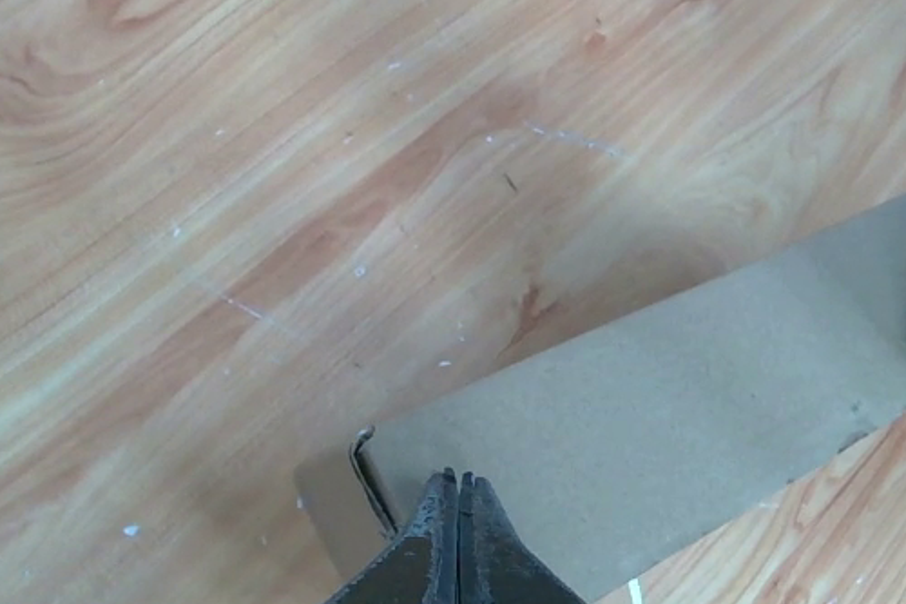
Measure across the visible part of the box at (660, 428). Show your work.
Real size ≈ 4.9 cm
Endpoints: (614, 322), (706, 534)
Size in the image = √((706 - 614)² + (534 - 322)²) = 231 px
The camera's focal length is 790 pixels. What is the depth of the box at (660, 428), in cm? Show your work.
Distance from the camera = focal length · real size / size in the image = 790 · 4.9 / 231 = 16.8 cm
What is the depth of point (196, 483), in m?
0.228
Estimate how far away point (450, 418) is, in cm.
15.6
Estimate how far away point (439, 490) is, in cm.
13.1
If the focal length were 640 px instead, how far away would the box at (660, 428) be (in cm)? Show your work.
Distance from the camera = focal length · real size / size in the image = 640 · 4.9 / 231 = 13.6 cm
